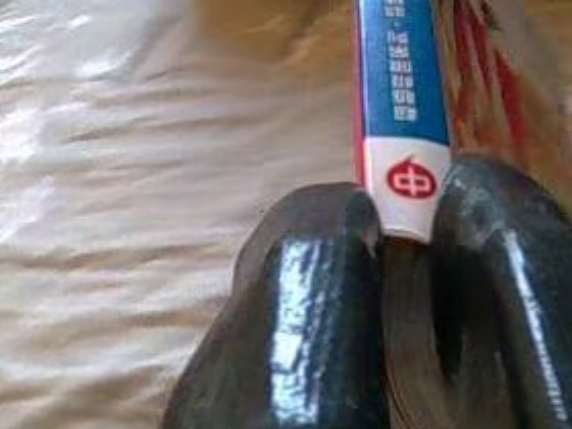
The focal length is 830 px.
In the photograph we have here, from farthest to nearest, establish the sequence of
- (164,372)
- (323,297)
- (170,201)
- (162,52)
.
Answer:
(162,52), (170,201), (164,372), (323,297)

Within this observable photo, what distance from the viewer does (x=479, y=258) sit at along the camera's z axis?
0.240 feet

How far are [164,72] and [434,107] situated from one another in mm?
657

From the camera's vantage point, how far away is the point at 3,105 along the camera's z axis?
0.782m

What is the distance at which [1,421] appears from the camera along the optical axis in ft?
1.699

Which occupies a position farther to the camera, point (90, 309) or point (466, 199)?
point (90, 309)

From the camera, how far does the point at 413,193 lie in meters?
0.095

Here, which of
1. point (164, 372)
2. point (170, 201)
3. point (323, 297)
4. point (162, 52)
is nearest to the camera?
point (323, 297)

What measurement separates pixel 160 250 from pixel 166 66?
228 millimetres

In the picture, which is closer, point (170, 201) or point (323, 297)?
point (323, 297)

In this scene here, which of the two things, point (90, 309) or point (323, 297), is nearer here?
point (323, 297)

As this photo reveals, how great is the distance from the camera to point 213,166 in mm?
629

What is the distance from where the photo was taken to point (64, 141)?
28.06 inches

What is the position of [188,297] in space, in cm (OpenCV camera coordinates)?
(-6.3, 5.4, 54.2)

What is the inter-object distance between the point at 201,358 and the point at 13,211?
2.073ft

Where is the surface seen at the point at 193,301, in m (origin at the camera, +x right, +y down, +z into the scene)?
(-0.060, 0.057, 0.537)

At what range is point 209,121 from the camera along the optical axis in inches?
26.41

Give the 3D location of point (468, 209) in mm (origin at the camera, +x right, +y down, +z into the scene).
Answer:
(18, 0, 80)

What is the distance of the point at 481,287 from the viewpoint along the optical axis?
0.071 m

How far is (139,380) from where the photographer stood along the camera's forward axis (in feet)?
1.656

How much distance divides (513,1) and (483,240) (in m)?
0.166
